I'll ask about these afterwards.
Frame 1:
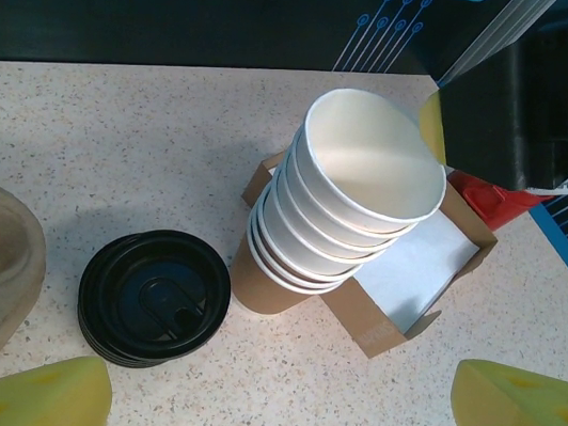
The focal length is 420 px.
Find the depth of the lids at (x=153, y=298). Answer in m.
0.280
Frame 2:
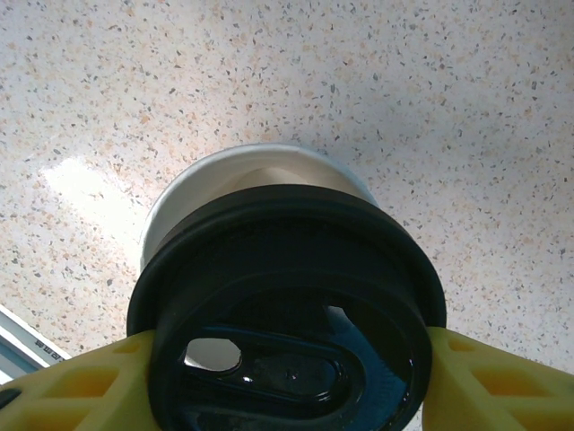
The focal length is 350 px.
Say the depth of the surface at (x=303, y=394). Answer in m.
0.086
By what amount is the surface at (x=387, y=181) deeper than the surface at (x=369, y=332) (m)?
0.145
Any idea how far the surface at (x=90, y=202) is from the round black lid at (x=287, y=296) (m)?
0.197
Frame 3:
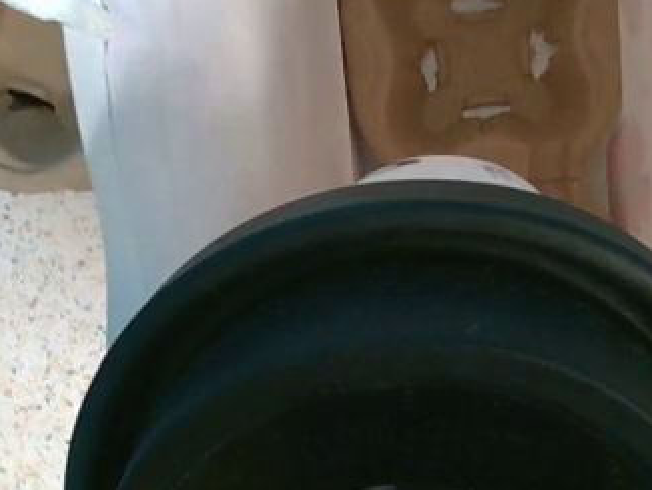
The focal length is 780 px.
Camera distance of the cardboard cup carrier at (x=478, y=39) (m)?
0.344
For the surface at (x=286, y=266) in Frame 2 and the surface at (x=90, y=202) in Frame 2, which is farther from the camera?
surface at (x=90, y=202) in Frame 2
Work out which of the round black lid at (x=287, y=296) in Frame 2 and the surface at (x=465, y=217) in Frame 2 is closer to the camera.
round black lid at (x=287, y=296) in Frame 2
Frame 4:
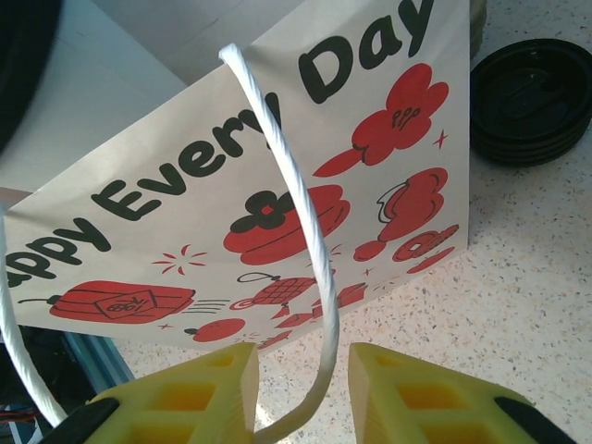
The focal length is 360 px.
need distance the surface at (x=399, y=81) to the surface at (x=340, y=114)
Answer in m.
0.022
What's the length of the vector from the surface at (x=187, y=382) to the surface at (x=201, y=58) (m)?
0.186
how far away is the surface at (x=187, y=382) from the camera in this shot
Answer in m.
0.070
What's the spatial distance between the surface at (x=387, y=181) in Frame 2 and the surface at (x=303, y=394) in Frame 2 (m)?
0.164
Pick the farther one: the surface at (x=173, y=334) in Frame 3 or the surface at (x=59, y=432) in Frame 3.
surface at (x=59, y=432) in Frame 3
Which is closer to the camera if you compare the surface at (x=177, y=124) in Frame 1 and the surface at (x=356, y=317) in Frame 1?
surface at (x=356, y=317) in Frame 1
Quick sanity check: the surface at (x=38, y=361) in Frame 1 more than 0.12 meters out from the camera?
yep
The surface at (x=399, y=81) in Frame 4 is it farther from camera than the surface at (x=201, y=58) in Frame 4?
nope
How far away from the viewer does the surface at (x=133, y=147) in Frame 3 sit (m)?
0.137
